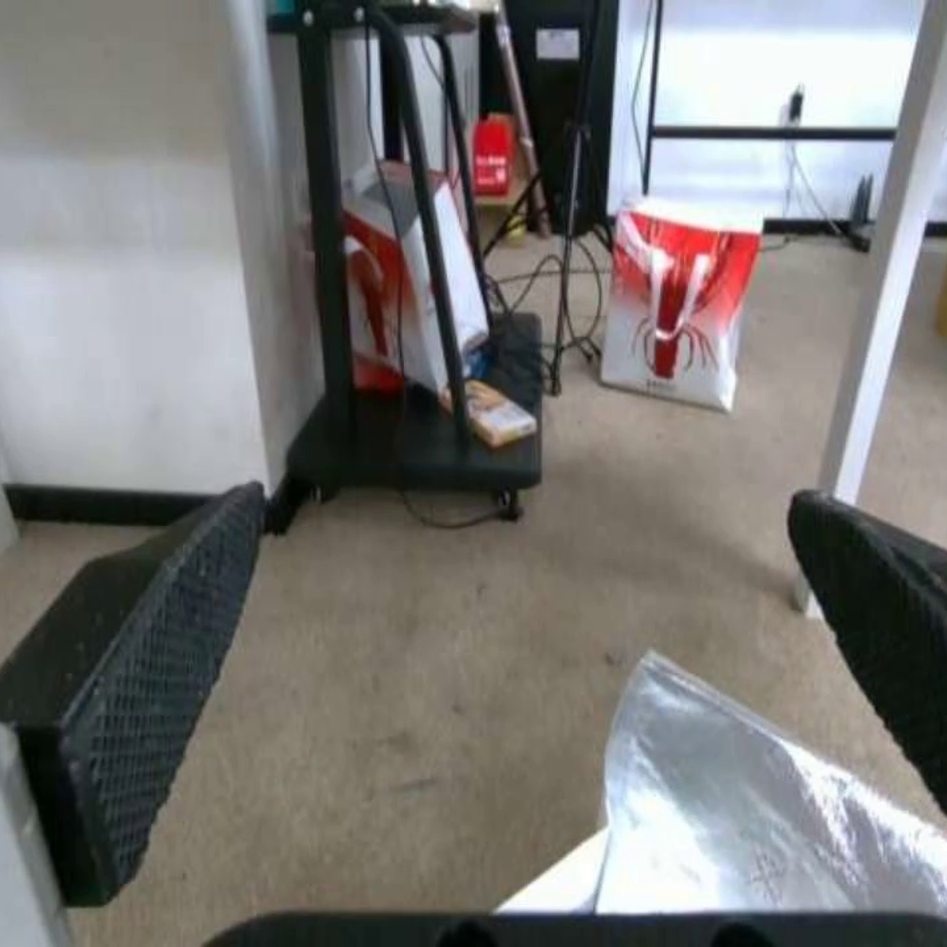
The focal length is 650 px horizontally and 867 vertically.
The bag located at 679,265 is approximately 0.3 m in width.
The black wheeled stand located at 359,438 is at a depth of 1.1 m.
